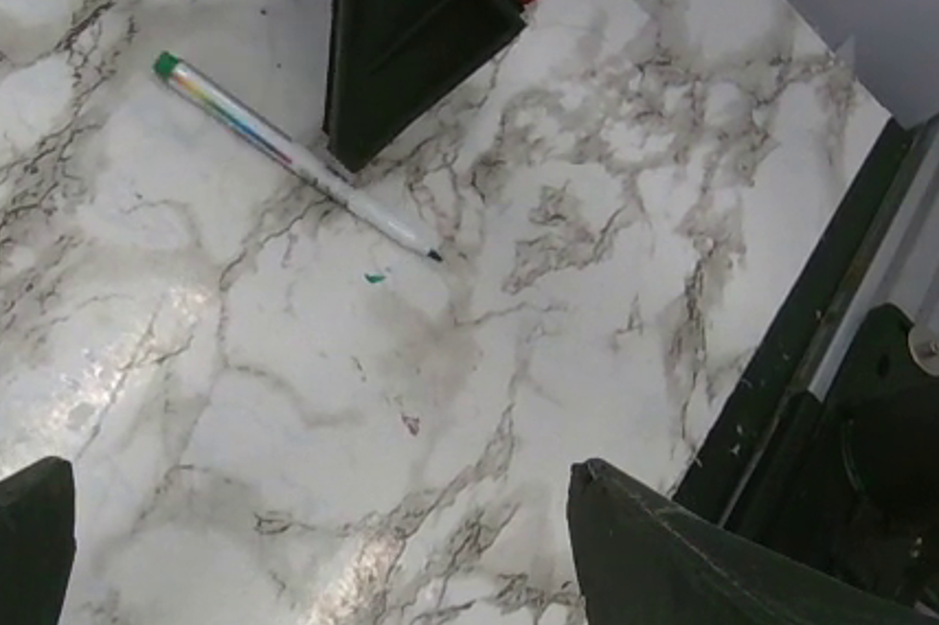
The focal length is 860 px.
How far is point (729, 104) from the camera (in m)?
0.480
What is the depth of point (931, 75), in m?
0.570
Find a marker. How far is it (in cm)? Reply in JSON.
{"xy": [170, 66], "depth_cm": 33.5}
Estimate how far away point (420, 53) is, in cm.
29.9
